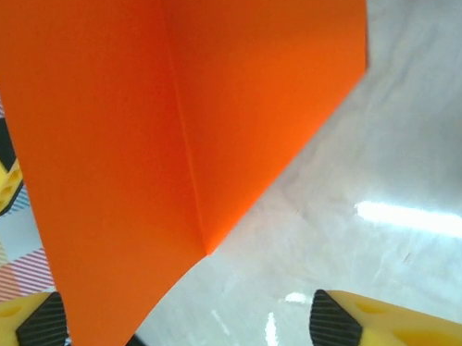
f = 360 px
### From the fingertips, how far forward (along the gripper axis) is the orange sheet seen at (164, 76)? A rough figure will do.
4 inches

